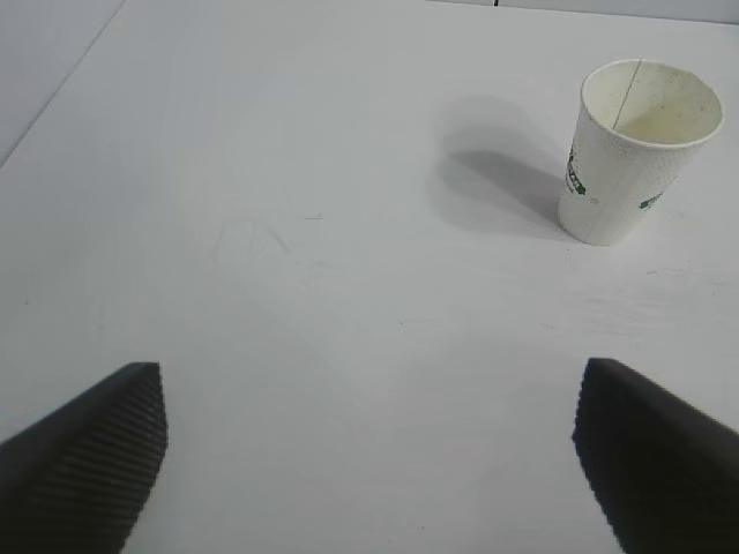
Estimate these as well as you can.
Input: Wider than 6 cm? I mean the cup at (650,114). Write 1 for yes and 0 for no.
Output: 1
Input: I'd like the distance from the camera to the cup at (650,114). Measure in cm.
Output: Approximately 43.5 cm.
